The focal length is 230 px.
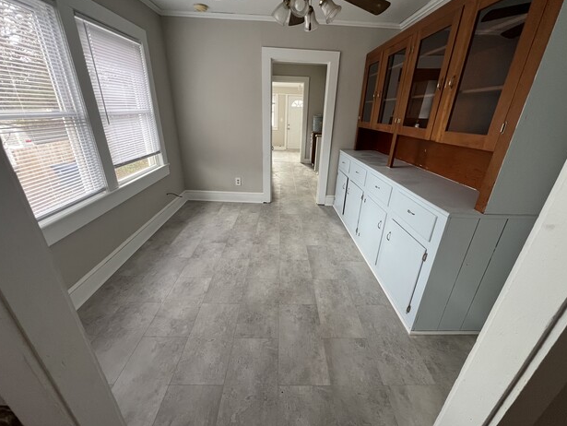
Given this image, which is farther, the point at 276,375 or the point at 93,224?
the point at 93,224

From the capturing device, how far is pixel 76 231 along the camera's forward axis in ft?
5.87

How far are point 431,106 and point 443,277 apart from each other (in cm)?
128

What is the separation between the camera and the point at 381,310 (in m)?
1.80

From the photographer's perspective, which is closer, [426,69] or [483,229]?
[483,229]

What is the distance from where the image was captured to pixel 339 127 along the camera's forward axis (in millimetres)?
3358

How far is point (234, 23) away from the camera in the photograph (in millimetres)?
2941

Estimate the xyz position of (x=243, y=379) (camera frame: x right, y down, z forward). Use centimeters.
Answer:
(-22, 94, 131)

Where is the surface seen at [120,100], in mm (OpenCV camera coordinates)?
(-1583, -1092, 2269)

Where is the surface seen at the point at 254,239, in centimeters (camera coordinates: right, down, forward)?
(-34, 31, 277)

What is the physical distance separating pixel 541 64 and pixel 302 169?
5.12 metres

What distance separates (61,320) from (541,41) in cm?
189

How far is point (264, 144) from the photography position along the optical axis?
3.50 meters

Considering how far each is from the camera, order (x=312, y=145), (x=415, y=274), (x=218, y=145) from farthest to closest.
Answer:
(x=312, y=145)
(x=218, y=145)
(x=415, y=274)

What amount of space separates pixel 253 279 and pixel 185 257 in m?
0.79

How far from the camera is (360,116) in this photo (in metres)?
3.19

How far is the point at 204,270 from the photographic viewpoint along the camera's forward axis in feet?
7.22

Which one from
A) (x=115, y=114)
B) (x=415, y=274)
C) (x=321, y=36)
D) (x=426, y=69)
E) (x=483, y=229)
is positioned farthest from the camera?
(x=321, y=36)

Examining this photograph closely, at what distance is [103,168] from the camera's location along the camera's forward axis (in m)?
2.03

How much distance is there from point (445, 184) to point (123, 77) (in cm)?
310

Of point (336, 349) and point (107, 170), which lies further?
point (107, 170)

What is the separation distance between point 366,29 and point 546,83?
263 centimetres

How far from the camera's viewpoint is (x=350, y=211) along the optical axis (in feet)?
9.37
